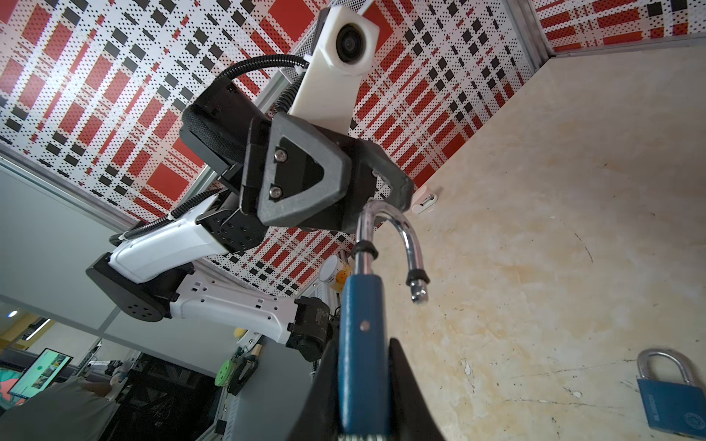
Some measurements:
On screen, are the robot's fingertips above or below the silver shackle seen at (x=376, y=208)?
below

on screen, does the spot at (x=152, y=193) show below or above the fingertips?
above

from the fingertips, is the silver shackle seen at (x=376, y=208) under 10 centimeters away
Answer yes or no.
yes

